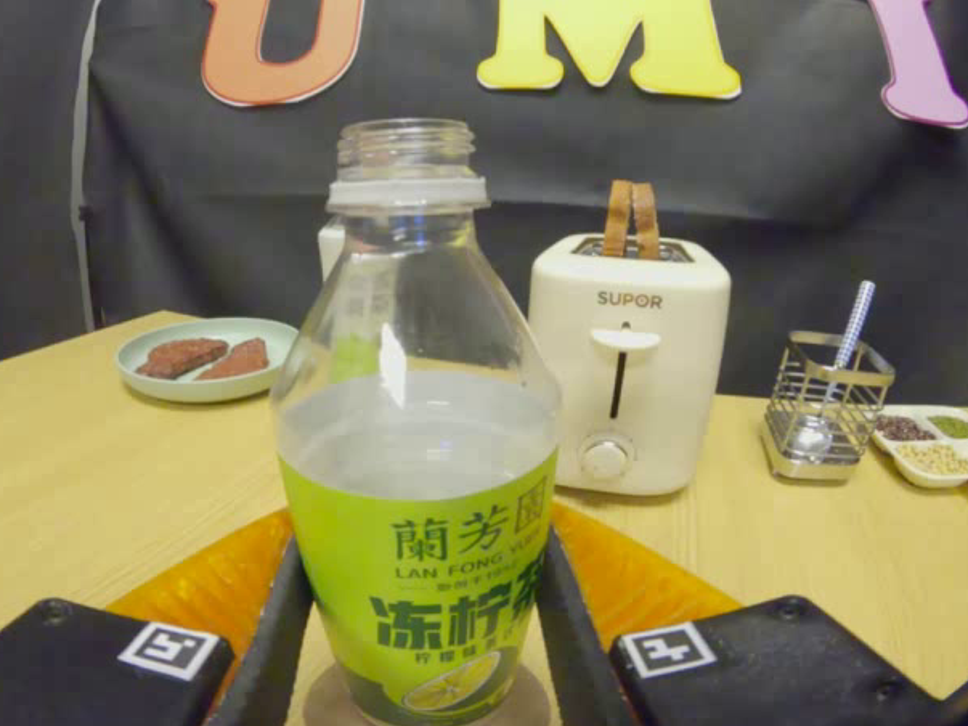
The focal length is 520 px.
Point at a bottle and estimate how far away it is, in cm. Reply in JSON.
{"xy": [418, 387], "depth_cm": 9.4}
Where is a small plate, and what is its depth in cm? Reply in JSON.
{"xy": [182, 387], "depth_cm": 43.3}
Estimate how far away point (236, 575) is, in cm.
9.7
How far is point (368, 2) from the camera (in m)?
0.62
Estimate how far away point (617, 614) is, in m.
0.08
